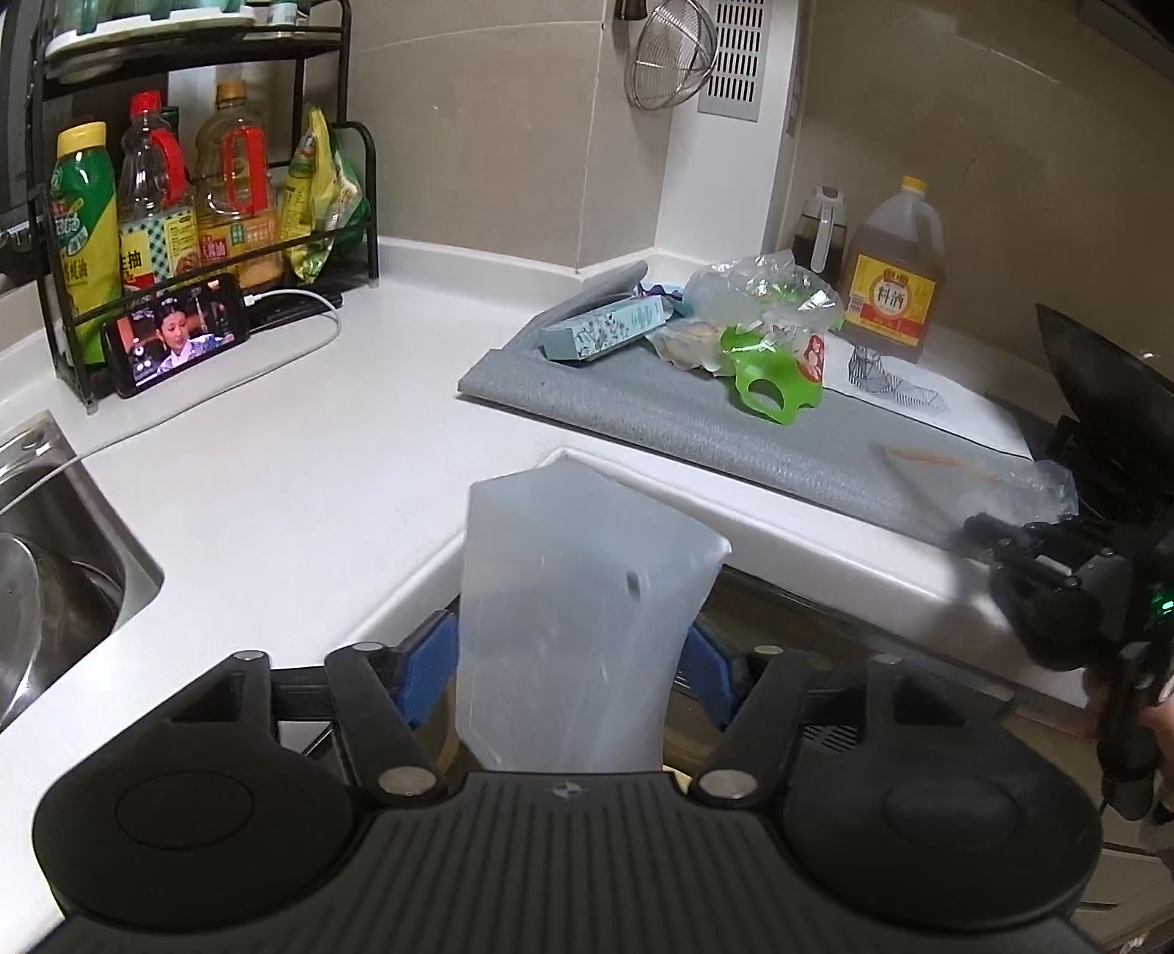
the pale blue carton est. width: 0.041 m
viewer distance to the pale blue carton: 0.471 m
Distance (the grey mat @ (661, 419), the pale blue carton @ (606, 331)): 0.135 m
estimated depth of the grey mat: 0.376 m
